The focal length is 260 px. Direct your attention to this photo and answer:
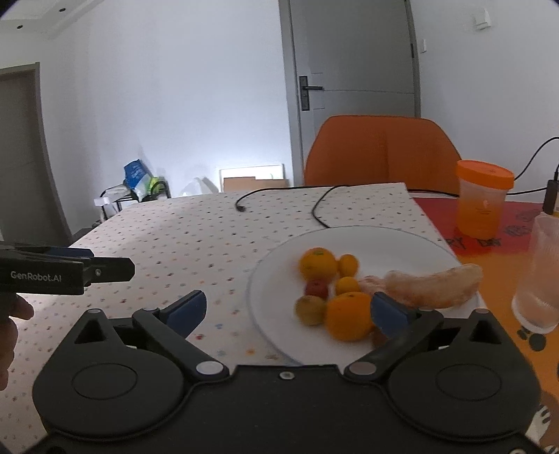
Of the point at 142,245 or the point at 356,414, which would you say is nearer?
the point at 356,414

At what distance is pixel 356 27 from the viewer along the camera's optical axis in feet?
4.093

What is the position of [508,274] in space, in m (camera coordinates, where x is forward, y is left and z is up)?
(0.245, -0.288, -0.057)

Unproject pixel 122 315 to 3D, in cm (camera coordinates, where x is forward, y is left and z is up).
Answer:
(24.3, 18.7, -9.6)

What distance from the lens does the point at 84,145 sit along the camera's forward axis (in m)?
1.800

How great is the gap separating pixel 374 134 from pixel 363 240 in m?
0.528

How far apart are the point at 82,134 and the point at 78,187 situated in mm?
564

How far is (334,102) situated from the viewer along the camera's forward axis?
4.915ft

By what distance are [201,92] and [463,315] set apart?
1886 mm

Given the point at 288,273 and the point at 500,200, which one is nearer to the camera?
the point at 288,273

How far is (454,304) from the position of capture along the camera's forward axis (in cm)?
18.0

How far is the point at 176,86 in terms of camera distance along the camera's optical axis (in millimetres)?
1554

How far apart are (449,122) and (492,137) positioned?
1.318 ft

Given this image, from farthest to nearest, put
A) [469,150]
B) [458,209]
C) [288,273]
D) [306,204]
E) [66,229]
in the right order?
1. [66,229]
2. [469,150]
3. [306,204]
4. [458,209]
5. [288,273]

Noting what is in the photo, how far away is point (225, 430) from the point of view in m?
0.037

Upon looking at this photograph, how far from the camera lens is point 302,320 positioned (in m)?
0.212

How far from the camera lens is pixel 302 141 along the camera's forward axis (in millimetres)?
1636

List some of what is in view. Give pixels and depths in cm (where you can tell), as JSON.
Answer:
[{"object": "ribbed clear glass tumbler", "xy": [540, 272]}, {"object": "orange lid", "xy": [485, 174], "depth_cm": 28.2}, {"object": "oranges", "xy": [317, 264], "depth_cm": 25.4}, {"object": "peeled pomelo segment", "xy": [433, 288], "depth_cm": 17.7}]
